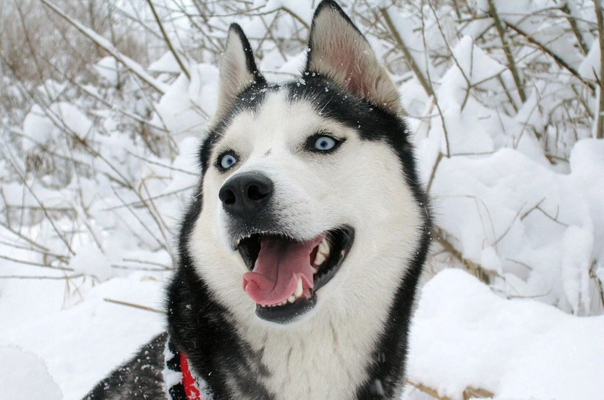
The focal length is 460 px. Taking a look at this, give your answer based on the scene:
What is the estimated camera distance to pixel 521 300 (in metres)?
3.02

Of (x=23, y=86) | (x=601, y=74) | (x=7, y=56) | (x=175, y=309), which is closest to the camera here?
(x=175, y=309)

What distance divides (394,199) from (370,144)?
0.23 metres

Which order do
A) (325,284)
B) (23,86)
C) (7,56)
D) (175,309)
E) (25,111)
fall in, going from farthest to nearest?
1. (25,111)
2. (7,56)
3. (23,86)
4. (175,309)
5. (325,284)

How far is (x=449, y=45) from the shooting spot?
12.1 feet

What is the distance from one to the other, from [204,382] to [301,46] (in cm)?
462

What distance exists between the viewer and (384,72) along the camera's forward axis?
1.93m

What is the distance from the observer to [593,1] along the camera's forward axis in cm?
319

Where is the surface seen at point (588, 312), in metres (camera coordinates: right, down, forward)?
(2.03, 0.80, 3.24)

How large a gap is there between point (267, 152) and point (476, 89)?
345cm

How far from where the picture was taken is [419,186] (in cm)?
187

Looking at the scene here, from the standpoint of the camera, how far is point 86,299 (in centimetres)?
447

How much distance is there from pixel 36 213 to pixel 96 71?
8.13 feet

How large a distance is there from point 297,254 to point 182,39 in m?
4.94

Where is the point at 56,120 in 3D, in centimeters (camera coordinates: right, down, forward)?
(-266, -86, 494)

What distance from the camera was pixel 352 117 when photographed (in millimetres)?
1781

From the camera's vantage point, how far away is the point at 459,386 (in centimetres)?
224

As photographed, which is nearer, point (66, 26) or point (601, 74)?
point (601, 74)

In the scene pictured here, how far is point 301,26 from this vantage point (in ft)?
16.1

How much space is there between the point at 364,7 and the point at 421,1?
1.08 meters

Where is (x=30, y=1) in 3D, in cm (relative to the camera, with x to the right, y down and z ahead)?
(-599, -438, 1006)

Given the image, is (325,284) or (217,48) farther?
(217,48)

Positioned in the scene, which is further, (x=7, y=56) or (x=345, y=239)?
(x=7, y=56)
